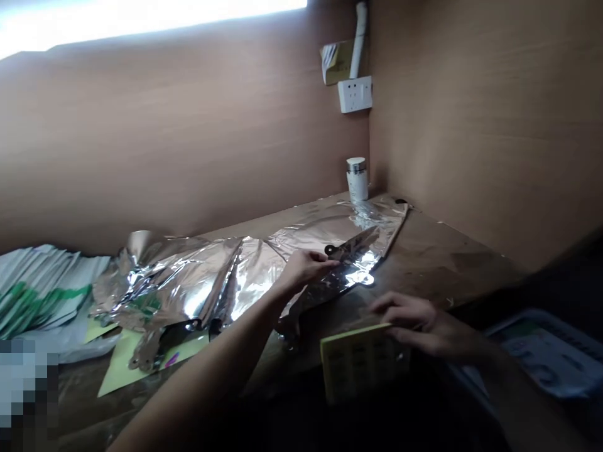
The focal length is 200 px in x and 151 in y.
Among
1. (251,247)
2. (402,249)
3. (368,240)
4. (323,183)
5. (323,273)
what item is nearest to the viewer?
(323,273)

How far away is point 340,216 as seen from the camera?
25.05 inches

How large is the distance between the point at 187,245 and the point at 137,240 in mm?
120

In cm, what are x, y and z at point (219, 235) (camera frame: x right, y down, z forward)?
(-28.2, 4.6, 73.7)

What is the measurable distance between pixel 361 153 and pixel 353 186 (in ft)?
0.561

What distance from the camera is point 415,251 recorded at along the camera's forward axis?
44.7 cm

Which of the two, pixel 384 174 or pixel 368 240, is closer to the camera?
pixel 368 240

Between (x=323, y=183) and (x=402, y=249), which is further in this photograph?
(x=323, y=183)

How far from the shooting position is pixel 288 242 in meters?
0.568

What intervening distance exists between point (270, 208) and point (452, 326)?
25.97 inches

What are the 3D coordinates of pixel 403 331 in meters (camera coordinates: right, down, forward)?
(0.136, 0.186, 0.248)

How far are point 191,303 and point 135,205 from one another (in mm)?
514

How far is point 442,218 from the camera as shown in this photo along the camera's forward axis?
0.498m

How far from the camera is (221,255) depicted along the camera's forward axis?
540 mm

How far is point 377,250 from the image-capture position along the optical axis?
1.565ft

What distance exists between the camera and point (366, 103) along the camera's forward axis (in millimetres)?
525

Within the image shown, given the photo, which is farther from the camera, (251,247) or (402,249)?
(251,247)

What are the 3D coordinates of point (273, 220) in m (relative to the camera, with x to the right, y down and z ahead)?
(-0.092, -0.025, 0.707)

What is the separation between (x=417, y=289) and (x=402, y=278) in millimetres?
39

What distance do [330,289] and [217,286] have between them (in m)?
0.257

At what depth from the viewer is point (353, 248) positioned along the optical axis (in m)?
0.459

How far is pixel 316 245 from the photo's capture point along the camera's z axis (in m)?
0.527

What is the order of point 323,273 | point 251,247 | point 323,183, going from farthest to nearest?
point 323,183 → point 251,247 → point 323,273
